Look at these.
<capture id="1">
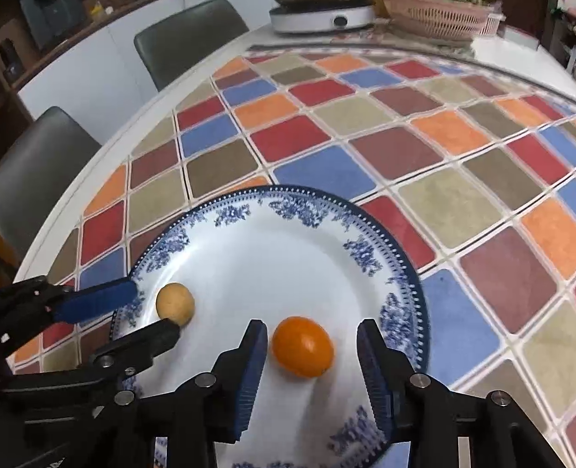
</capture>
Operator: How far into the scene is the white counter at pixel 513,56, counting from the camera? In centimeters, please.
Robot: 38.0
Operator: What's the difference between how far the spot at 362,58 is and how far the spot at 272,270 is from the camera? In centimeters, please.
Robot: 19.5
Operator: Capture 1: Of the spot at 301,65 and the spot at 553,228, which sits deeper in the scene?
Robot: spot at 301,65
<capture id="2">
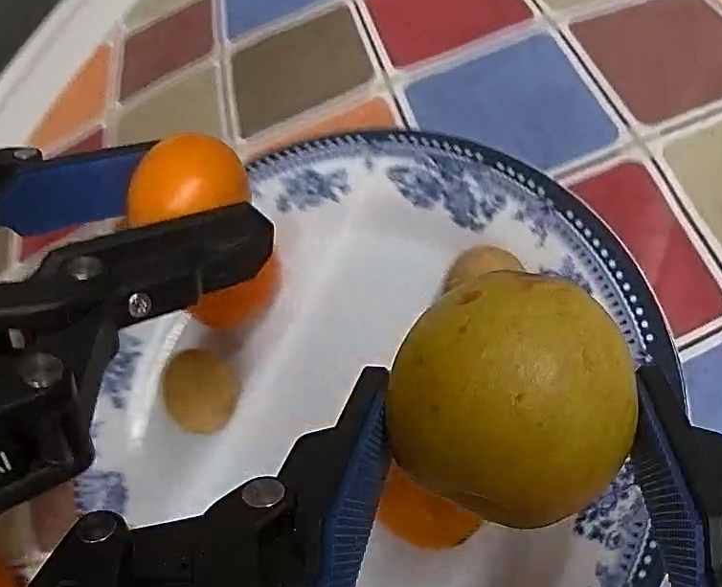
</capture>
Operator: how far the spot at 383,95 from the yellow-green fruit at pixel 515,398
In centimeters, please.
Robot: 17.9
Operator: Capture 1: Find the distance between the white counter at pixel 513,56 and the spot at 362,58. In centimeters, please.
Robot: 39.3
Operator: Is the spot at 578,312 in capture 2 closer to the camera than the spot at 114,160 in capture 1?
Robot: yes
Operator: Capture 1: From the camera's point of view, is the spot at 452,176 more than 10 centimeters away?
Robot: yes
